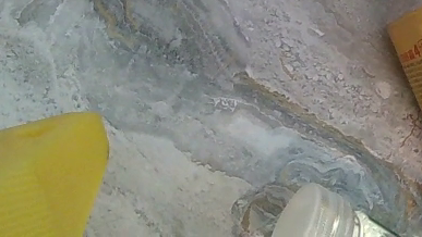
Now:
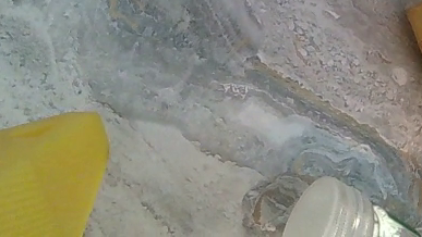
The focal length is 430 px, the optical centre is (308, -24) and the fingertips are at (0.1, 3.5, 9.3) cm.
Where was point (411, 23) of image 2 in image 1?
[391, 38]
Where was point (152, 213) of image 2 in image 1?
[145, 220]
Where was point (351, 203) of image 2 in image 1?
[332, 206]
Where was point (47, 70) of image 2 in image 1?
[49, 85]
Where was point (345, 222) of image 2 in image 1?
[325, 224]
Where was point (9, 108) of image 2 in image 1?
[13, 120]
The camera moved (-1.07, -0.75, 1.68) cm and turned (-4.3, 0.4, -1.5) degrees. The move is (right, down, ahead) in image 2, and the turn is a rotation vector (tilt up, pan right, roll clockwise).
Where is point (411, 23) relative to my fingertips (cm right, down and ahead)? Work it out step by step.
Match in image 1: (391, 38)
Lens distortion: small
Corrected for the turn = (391, 38) rotated by (4.3, -0.4, 1.5) degrees = (386, 7)
Shift in x = 386 - 411 = -25 px
Pixels from centre = 386 - 308 = 78 px
Depth = (focal length × move right - pixels from centre × move ahead) / shift = (430 × (-1.07) - 78 × 1.68) / (-25) = (-460.1 - 131.04) / (-25) = -591.14 / (-25) = 23.6 cm
Right of the camera = (x - centre x) × depth / focal length = (411 - 308) × 23.6 / 430 = 5.7 cm
Down from the camera = (y - centre y) × depth / focal length = (23 - (-24)) × 23.6 / 430 = 2.6 cm
From the fingertips = (right, down, depth) - fingertips = (5.7, 2.6, 23.6) - (0.1, 3.5, 9.3) = (5.6, -0.9, 14.3) cm
Would the fingertips close on that exact spot? no
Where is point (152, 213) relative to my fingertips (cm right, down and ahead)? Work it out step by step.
Match in image 1: (145, 220)
Lens distortion: small
Corrected for the turn = (145, 220) rotated by (4.3, -0.4, 1.5) degrees = (142, 175)
Shift in y = 175 - 213 = -38 px
Pixels from centre = 175 - (-24) = 199 px
Depth = (focal length × move down - pixels from centre × move ahead) / shift = (430 × (-0.75) - 199 × 1.68) / (-38) = (-322.5 - 334.32) / (-38) = -656.82 / (-38) = 17.3 cm
Right of the camera ≈ -6.4 cm
Down from the camera ≈ 9.7 cm
From the fingertips = (right, down, depth) - fingertips = (-6.4, 9.7, 17.3) - (0.1, 3.5, 9.3) = (-6.5, 6.2, 8.0) cm
Would the fingertips close on that exact spot? no
